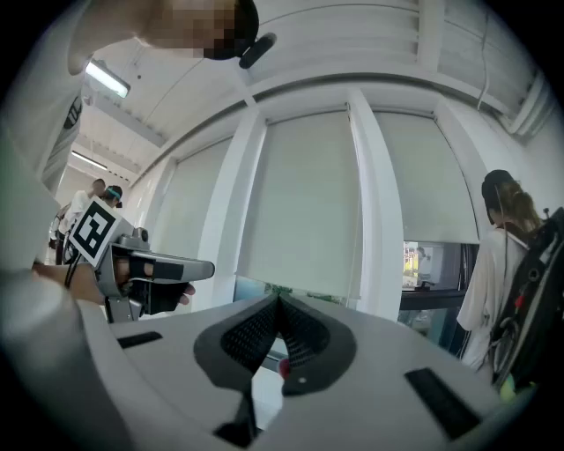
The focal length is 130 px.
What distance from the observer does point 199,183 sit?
1239mm

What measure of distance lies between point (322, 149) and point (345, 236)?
62.3 centimetres

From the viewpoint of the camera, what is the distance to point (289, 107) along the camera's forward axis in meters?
0.973

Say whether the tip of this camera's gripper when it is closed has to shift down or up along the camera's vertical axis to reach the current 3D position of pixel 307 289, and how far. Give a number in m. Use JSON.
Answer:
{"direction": "down", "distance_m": 0.272}

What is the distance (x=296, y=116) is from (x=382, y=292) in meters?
1.414

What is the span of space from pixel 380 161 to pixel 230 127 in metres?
1.512

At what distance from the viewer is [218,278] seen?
700mm

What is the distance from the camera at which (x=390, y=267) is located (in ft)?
1.259

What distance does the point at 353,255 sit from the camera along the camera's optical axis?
2.020 ft

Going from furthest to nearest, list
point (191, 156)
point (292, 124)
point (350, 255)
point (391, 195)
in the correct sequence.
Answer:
point (191, 156) → point (292, 124) → point (350, 255) → point (391, 195)

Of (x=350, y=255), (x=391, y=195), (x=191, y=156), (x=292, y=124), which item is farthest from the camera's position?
(x=191, y=156)

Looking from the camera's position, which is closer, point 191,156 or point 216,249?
point 216,249

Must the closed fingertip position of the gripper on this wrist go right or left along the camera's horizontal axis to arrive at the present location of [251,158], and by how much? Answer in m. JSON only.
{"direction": "left", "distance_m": 0.235}

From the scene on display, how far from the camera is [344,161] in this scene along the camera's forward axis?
29.81 inches

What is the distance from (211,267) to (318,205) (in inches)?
26.83

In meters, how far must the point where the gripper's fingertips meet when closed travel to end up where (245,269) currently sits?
0.758

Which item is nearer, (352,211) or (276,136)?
(352,211)

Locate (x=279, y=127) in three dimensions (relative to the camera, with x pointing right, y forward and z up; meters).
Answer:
(-0.029, 1.045, 0.907)

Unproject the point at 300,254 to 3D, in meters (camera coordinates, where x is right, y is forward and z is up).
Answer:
(0.093, 0.711, -0.148)

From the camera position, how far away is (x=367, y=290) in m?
0.530

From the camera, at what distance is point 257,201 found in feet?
2.935

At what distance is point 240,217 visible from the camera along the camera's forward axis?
0.868 meters

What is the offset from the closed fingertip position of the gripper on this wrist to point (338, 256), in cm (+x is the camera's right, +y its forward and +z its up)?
(29.1, 53.3, -9.9)

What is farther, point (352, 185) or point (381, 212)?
point (352, 185)

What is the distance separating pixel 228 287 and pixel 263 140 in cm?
120.2

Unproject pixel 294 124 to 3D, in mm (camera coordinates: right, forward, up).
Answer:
(102, 993, 895)

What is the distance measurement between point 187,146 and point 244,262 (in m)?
1.862
